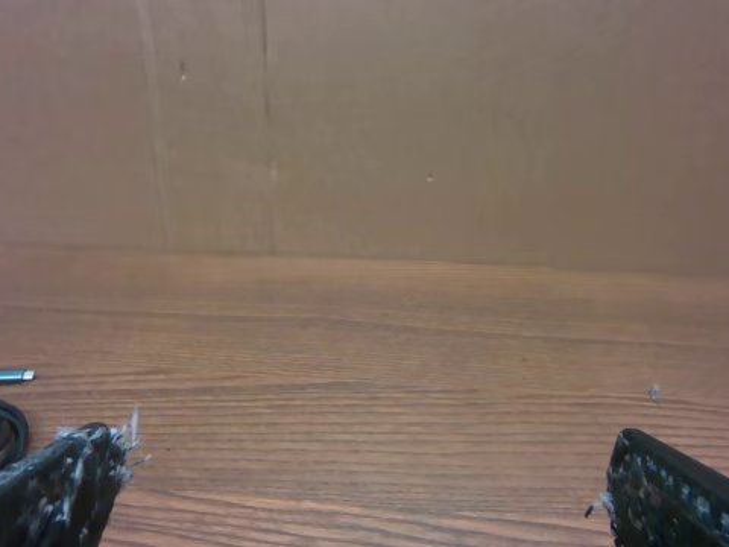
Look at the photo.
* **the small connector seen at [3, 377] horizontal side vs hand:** left
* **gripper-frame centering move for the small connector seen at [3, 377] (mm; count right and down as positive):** -306, 176
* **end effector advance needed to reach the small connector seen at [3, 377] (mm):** 256
